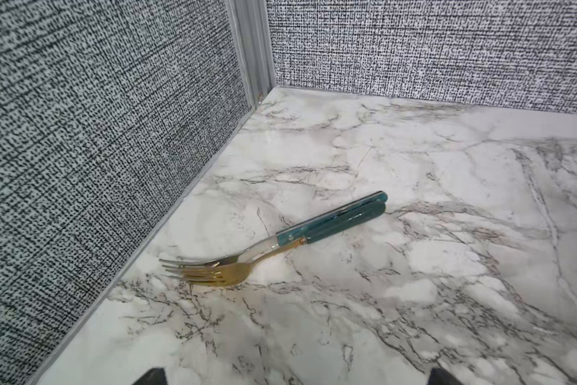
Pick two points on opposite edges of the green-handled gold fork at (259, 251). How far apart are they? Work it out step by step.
Physical size ≈ 18.8 cm
Endpoints: (177, 277), (380, 214)
Size in the image = √((380 - 177)² + (277 - 214)²) = 213 px
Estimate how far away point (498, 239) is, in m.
0.222
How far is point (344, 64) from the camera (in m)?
0.411
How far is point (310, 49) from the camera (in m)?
0.414
